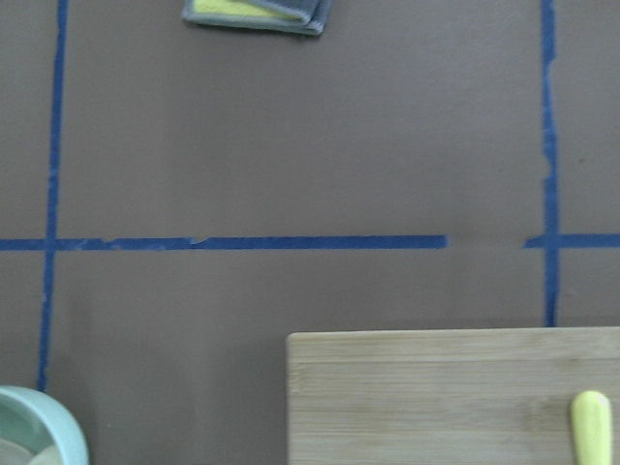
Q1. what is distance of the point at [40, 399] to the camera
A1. 12.8 inches

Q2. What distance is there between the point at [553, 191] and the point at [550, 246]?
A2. 1.6 inches

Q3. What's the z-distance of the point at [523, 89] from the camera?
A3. 13.1 inches

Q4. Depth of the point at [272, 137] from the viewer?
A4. 14.2 inches

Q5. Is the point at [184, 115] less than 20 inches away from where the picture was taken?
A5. yes

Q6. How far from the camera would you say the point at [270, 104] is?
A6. 14.2 inches

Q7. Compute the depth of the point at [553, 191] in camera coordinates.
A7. 12.8 inches

